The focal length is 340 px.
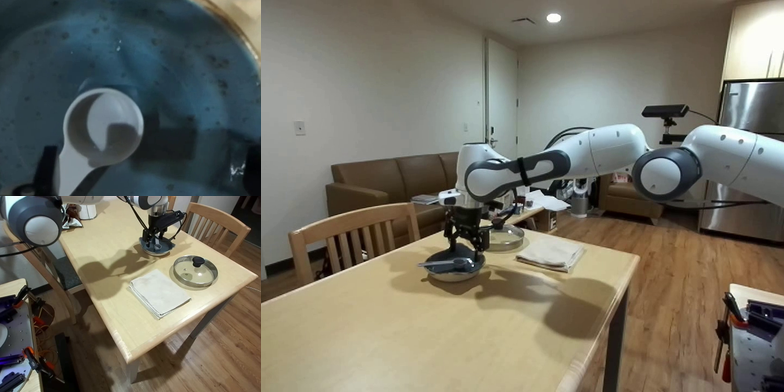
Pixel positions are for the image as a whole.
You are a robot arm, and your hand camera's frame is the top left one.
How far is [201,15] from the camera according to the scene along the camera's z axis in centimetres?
16.0

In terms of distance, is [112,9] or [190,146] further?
[190,146]

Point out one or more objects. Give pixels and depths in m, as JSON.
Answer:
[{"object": "pale scoop", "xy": [104, 127], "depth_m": 0.196}]

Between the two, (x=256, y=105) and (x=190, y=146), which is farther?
(x=190, y=146)

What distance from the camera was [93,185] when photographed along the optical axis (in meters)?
0.22

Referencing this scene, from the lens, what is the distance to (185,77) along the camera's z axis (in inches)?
7.63

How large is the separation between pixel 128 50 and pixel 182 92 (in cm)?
3.8

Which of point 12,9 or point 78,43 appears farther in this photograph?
point 78,43

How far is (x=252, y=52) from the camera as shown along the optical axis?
0.16m

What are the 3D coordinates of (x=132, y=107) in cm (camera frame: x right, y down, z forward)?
(0.1, 0.5, 18.7)

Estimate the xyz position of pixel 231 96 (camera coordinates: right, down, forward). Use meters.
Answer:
(0.052, 0.000, 0.186)

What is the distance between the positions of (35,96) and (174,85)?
0.08 m

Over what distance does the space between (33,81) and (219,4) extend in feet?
0.36

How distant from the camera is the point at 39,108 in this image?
19.9 centimetres

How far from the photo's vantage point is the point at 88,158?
0.19m

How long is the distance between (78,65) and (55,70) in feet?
0.04

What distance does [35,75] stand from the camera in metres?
0.19

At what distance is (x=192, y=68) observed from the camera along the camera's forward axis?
0.19m
